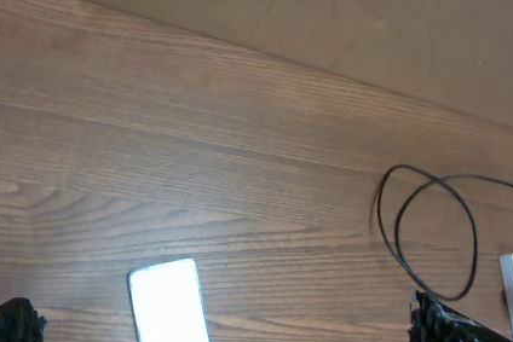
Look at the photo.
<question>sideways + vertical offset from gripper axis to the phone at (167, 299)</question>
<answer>6.6 centimetres to the left, 23.4 centimetres down</answer>
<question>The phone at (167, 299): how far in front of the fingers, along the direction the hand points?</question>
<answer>~25.7 centimetres</answer>
